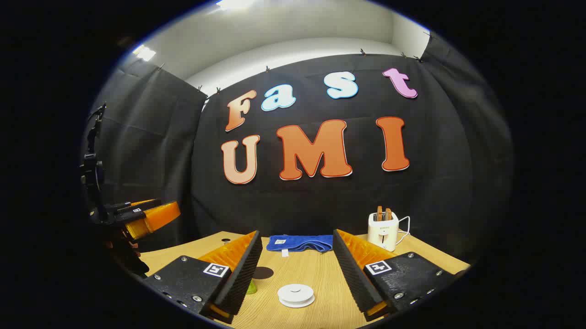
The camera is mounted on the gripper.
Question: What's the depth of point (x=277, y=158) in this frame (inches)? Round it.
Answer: 29 in

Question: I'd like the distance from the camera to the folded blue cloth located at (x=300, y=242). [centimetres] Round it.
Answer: 57 cm

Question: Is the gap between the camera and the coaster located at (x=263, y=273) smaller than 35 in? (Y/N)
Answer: Y

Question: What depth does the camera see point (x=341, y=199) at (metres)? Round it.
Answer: 0.62 m

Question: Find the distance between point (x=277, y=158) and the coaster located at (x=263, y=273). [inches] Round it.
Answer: 23 in

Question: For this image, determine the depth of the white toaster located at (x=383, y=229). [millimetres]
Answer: 373 mm

